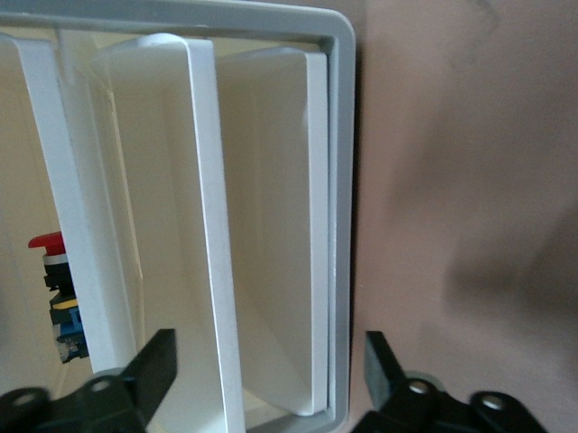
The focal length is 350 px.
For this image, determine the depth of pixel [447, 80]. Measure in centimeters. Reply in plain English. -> Pixel [447, 80] has a depth from the camera of 14.8 centimetres.
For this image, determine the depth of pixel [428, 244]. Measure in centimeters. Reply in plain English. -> Pixel [428, 244] has a depth from the camera of 17.0 centimetres.
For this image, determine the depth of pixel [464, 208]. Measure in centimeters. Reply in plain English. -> Pixel [464, 208] has a depth from the camera of 14.8 centimetres.
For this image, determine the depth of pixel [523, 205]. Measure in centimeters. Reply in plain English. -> Pixel [523, 205] has a depth from the camera of 12.4 centimetres.
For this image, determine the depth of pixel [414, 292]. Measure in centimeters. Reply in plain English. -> Pixel [414, 292] has a depth from the camera of 18.3 centimetres.
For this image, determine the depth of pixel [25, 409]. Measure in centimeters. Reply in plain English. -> Pixel [25, 409] has a depth from the camera of 9.7 centimetres.
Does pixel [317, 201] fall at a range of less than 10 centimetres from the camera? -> No.
